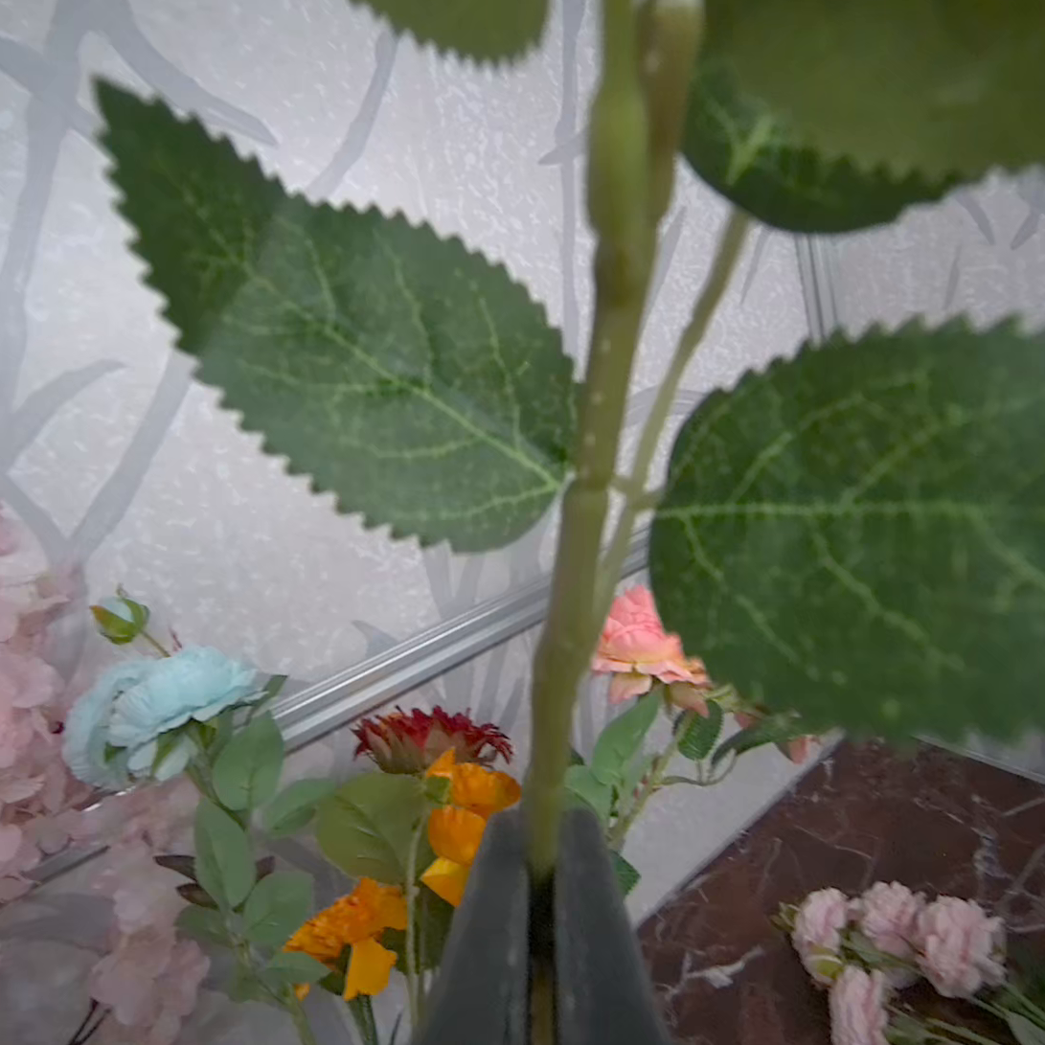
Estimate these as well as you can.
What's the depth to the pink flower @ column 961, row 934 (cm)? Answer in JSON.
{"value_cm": 54}
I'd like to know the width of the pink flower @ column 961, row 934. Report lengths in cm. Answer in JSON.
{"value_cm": 7}
